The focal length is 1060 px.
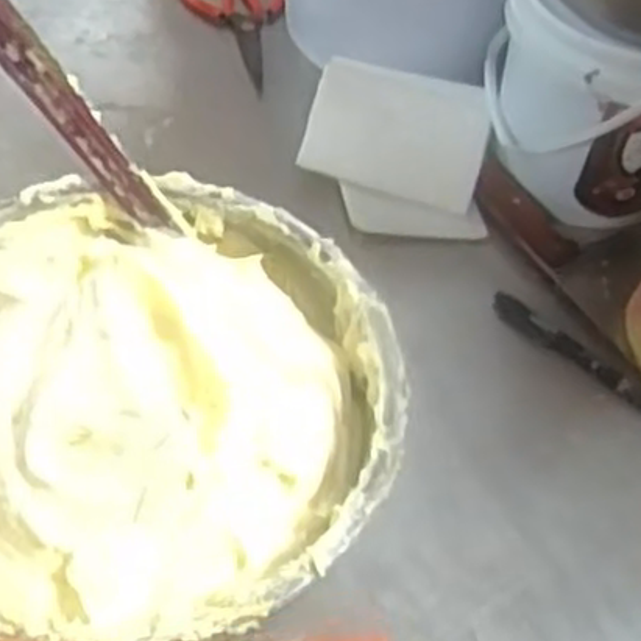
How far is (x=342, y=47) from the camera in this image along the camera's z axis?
2.827 feet

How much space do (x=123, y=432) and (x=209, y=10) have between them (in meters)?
0.527

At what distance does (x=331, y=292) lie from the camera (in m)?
0.574

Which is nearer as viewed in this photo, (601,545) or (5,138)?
(601,545)

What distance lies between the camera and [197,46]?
87.9 cm

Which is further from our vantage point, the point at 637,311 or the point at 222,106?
the point at 222,106

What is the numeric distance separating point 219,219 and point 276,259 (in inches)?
1.63

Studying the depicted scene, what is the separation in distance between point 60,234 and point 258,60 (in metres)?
0.324

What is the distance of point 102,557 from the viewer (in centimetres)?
46.7

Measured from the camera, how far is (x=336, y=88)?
789mm

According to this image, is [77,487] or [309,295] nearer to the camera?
[77,487]

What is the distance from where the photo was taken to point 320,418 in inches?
21.06

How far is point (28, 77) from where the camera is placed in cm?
58.0

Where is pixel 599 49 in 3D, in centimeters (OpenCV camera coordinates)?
(17.1, -16.6, 64.6)

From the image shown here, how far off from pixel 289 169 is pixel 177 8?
9.24 inches

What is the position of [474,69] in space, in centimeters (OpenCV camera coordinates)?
(12.0, -19.6, 82.3)

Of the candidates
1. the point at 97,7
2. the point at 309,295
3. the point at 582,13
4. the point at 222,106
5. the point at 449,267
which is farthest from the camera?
the point at 97,7

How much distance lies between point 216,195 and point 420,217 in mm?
202

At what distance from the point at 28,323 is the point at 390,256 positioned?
0.296 m

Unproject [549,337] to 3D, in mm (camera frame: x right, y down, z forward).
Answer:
(149, 11, 693)

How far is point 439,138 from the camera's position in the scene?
2.534 feet

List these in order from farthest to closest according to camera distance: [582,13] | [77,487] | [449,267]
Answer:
[449,267]
[582,13]
[77,487]

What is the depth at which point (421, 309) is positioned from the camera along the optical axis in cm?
71.4
